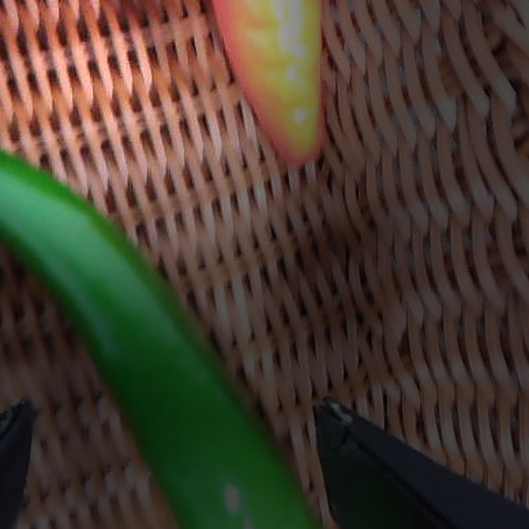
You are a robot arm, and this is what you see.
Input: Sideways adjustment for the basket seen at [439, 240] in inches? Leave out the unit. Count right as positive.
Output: 2.4
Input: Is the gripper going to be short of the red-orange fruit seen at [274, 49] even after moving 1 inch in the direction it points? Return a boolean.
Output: true
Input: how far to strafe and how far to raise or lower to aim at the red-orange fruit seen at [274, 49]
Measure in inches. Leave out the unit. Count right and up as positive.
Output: [0.9, 2.9]
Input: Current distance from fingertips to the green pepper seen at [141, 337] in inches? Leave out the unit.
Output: 1.0
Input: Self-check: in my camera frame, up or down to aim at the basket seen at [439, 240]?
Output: up
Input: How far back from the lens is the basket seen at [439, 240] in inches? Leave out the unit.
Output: 5.8
